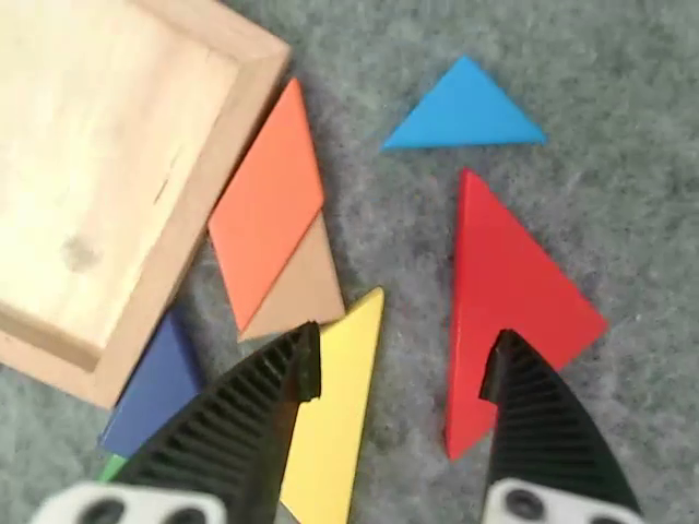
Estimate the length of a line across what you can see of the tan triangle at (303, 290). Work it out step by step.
Actual size ≈ 2.3 cm
Edges: (280, 275), (341, 316)
Apparent size = sqrt((341 - 280)^2 + (316 - 275)^2) = 73 px
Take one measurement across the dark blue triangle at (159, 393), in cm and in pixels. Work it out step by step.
Actual size ≈ 4.4 cm
Edges: (124, 457), (189, 339)
Apparent size = sqrt((189 - 124)^2 + (457 - 339)^2) = 135 px
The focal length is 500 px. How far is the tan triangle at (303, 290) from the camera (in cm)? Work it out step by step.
Depth = focal length * actual size / apparent size = 500 * 2.3 / 73 = 15.8 cm
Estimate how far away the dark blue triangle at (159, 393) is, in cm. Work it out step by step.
Depth = focal length * actual size / apparent size = 500 * 4.4 / 135 = 16.3 cm
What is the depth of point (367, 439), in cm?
17.1
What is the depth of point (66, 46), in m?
0.14
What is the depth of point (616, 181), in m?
0.16
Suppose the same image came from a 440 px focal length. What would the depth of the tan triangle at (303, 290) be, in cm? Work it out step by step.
Depth = focal length * actual size / apparent size = 440 * 2.3 / 73 = 13.9 cm
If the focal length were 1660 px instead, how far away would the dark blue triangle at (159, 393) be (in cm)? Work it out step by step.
Depth = focal length * actual size / apparent size = 1660 * 4.4 / 135 = 54.1 cm
